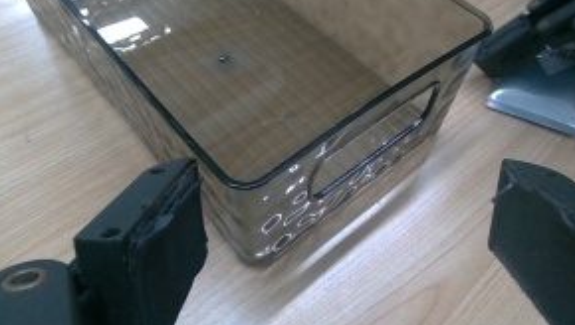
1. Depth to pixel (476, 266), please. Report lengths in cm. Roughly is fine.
about 21cm
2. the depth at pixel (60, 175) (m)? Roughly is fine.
about 0.24m
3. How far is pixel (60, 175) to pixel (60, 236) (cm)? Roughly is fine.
about 4cm
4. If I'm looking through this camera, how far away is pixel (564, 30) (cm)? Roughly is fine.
about 25cm
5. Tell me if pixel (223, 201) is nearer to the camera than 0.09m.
no
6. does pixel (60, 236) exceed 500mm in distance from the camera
no
